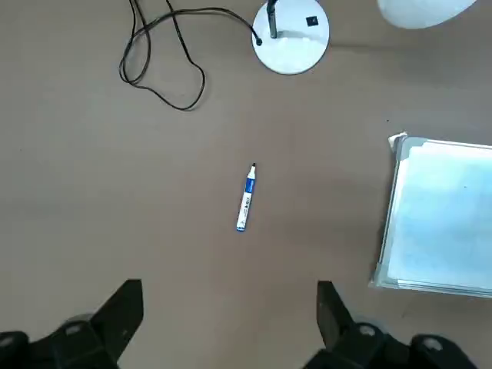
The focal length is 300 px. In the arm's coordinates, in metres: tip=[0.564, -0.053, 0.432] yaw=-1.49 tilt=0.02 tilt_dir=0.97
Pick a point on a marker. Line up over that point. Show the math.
Marker: at (246, 199)
Going straight down, the gripper lands at: (250, 190)
Gap right in the image ~ -0.007 m
Gap up in the image ~ -0.017 m
Image right, in the arm's axes = (cos(yaw), sin(yaw)) = (cos(-1.49), sin(-1.49)) = (0.081, -0.997)
Image up, in the arm's axes = (-sin(yaw), cos(yaw)) = (0.997, 0.081)
Move = gap right * image right + gap up * image up = -0.007 * (0.081, -0.997) + (-0.017) * (0.997, 0.081) = (-0.018, 0.006) m
New position = tip + move = (0.564, -0.053) + (-0.018, 0.006) = (0.546, -0.047) m
Length of the move = sqrt((-0.018)**2 + 0.006**2) = 0.019 m
Lined up before the move (within 0.02 m)? 0.019 < 0.02, so yes
